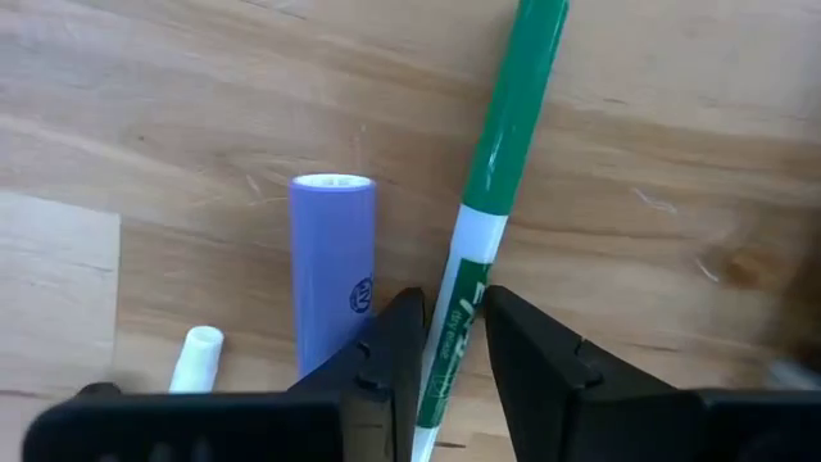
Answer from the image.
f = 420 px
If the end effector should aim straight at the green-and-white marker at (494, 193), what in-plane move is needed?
right: 6 millimeters, up: 32 millimeters
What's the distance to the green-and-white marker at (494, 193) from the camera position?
88 millimeters
